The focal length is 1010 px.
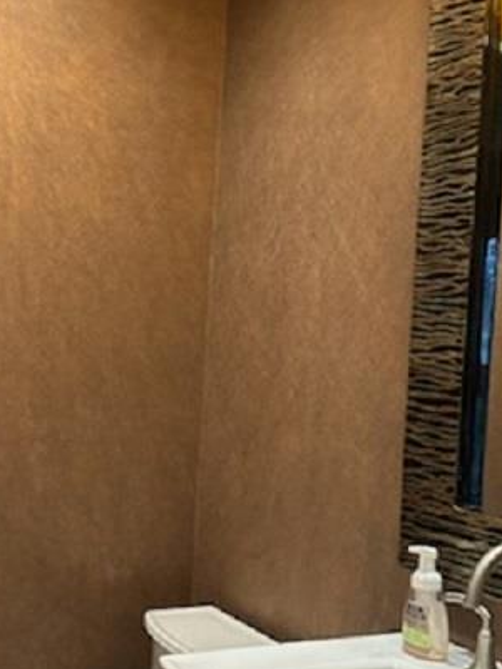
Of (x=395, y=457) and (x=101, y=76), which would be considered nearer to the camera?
(x=395, y=457)

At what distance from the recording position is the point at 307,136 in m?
2.06

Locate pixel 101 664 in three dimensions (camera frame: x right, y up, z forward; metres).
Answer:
(-0.34, -0.75, 2.20)

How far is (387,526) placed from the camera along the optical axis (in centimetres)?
178

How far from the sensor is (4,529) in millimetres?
2091

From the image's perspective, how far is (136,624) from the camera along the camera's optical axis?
224cm

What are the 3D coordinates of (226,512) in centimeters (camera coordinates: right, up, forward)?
(-5, -40, 222)

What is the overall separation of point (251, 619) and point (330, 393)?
0.54 meters

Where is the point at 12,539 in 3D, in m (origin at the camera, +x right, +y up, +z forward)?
(-0.51, -0.44, 2.10)

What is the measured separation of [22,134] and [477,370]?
108 cm

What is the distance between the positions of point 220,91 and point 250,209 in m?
0.33

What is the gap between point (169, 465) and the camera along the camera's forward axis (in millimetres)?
2290

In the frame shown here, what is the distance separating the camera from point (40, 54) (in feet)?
7.01

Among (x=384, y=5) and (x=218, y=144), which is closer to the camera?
(x=384, y=5)

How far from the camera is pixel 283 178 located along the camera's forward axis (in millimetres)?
2110

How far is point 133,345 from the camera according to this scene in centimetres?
224

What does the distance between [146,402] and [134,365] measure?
89 mm

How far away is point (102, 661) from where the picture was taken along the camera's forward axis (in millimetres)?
2205

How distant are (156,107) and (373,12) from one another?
571 mm

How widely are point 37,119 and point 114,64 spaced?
22 centimetres
